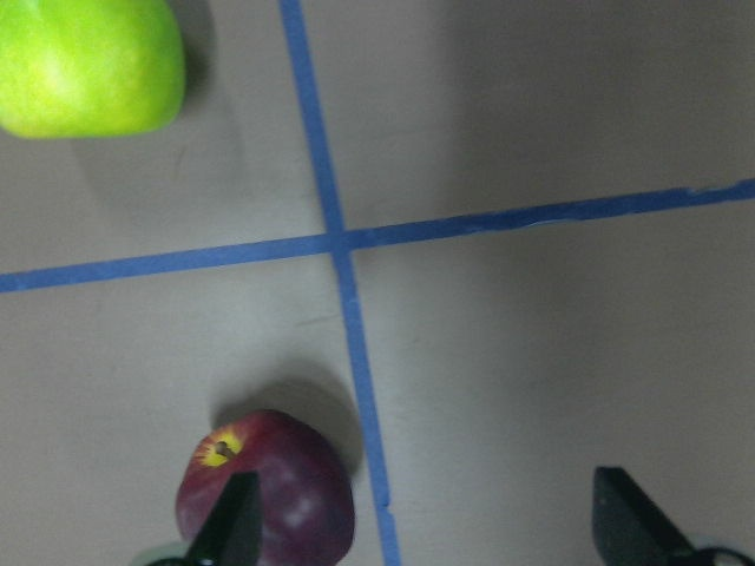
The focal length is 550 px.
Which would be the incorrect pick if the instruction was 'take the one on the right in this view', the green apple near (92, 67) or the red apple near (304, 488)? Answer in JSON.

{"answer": "the green apple"}

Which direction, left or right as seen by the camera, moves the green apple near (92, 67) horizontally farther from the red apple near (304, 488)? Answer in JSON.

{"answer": "left"}

